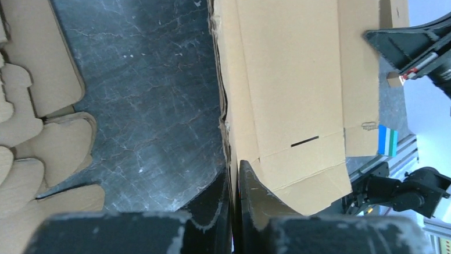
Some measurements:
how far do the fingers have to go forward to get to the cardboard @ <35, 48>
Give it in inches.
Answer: Close to 4.4 inches.
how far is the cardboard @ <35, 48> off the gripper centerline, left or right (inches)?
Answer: 6.8 inches left, approximately.
